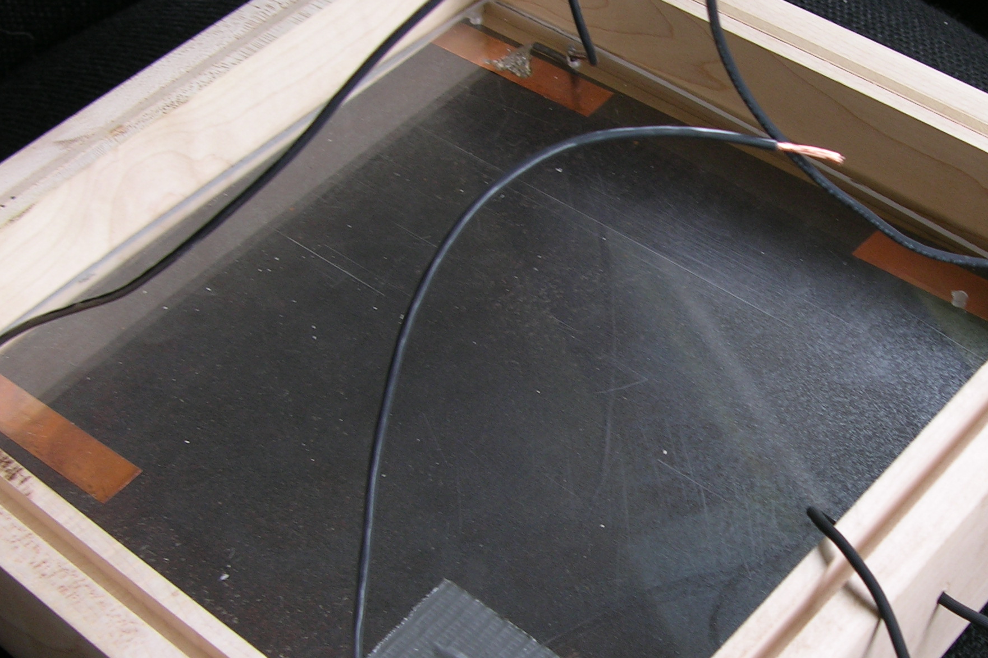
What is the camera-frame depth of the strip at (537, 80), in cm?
60.7
